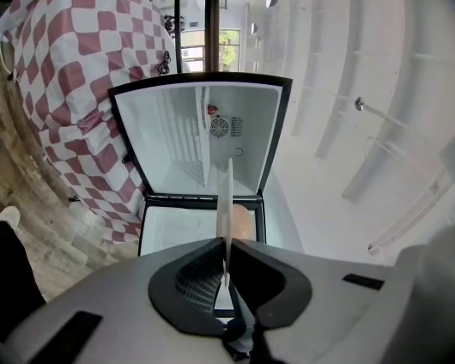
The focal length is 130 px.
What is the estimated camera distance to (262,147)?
15.23 inches

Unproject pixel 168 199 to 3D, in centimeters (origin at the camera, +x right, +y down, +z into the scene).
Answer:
(-22.7, 6.6, 47.5)

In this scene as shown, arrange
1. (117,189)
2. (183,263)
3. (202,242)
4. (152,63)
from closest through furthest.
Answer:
(183,263), (202,242), (117,189), (152,63)

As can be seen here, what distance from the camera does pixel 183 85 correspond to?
236 millimetres

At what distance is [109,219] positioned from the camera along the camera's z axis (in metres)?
0.526

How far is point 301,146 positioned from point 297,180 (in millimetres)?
1475

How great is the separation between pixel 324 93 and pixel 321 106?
35.0 centimetres

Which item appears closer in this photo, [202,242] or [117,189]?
[202,242]

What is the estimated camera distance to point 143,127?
1.217 feet

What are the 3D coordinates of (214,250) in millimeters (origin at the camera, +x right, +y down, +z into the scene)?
(-10, 54, 94)

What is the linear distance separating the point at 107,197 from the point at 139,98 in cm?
35.2

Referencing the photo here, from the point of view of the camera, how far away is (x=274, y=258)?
7.1cm

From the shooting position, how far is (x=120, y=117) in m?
0.274

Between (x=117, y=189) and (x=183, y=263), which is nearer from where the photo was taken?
(x=183, y=263)

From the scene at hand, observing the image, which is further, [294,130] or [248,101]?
[294,130]

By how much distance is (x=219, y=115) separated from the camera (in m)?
0.477

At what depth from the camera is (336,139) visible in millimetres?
2479

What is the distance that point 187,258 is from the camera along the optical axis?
72 millimetres

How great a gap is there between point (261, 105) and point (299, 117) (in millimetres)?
4012

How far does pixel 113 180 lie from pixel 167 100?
35.1 centimetres

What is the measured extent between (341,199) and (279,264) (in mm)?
3100

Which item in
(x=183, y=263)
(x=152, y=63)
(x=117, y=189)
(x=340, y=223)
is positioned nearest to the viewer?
(x=183, y=263)

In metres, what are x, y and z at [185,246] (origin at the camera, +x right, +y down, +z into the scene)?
(-0.032, 0.049, 0.089)
